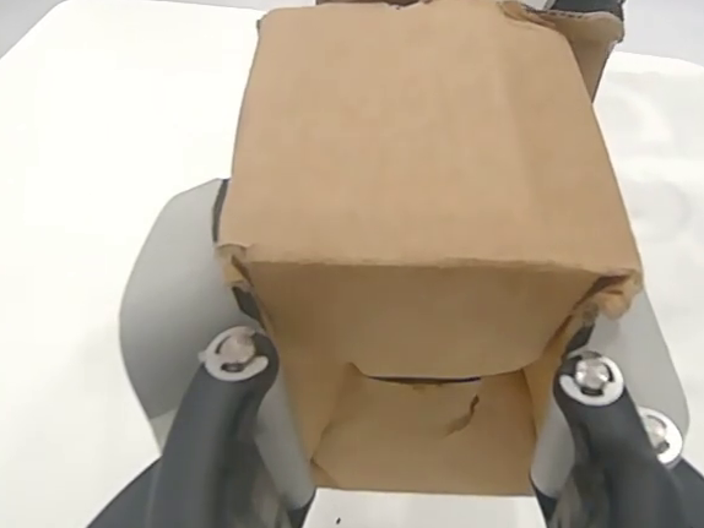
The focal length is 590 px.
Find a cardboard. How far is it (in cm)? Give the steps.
Pixel: (422, 227)
Endpoints: (217, 243), (634, 243)
Span in pixels = 634 − 217 = 417 px
Physical span ≈ 6.6 cm
Distance = focal length × physical span ÷ span in pixels = 590 × 6.6 ÷ 417 = 9.3 cm
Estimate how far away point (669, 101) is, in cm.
49.2
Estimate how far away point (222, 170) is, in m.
0.374
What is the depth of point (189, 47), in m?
0.473
